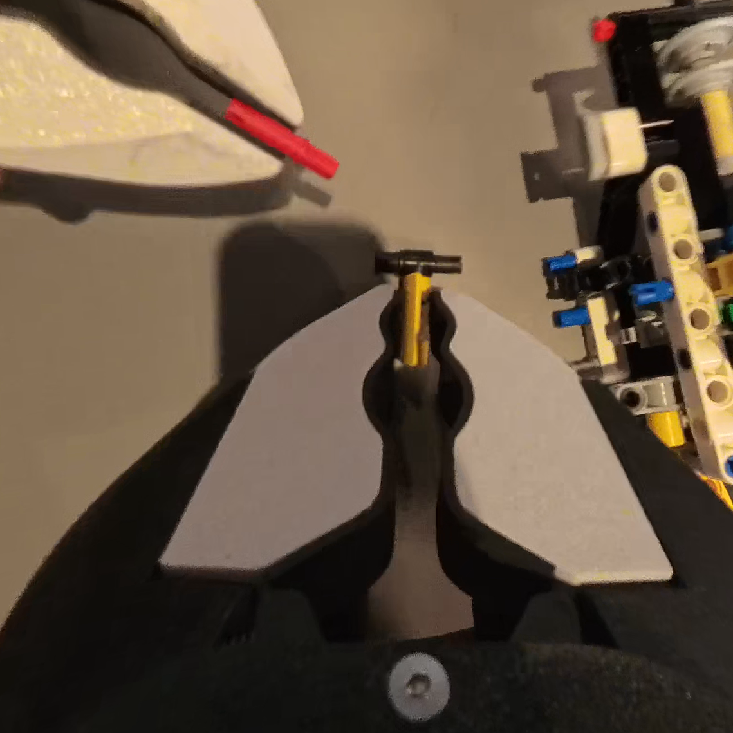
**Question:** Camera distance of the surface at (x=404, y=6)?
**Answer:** 15.3 cm.

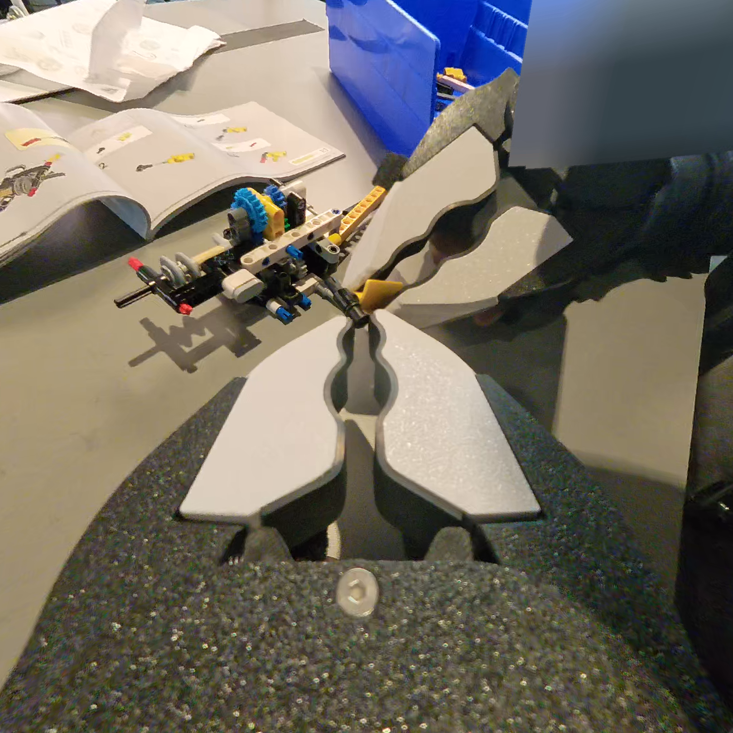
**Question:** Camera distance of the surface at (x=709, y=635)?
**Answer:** 15.8 cm.

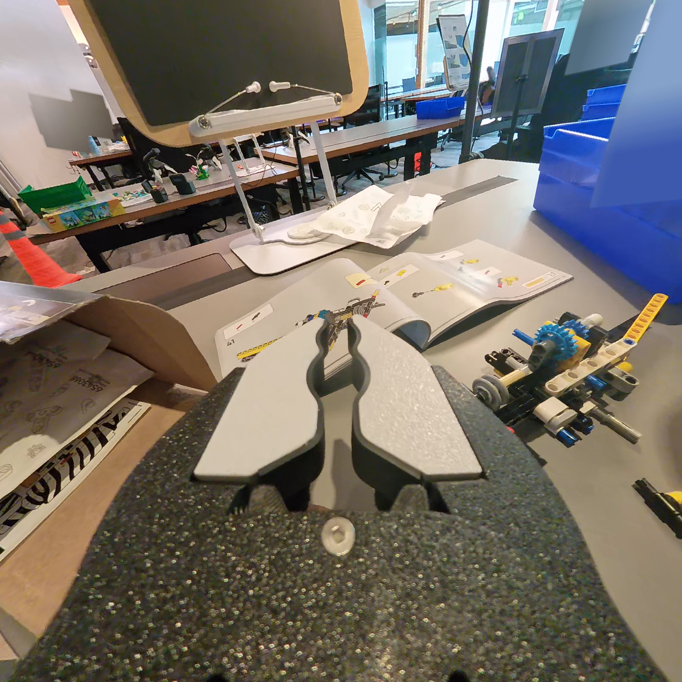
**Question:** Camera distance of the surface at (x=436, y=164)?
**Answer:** 381.6 cm.

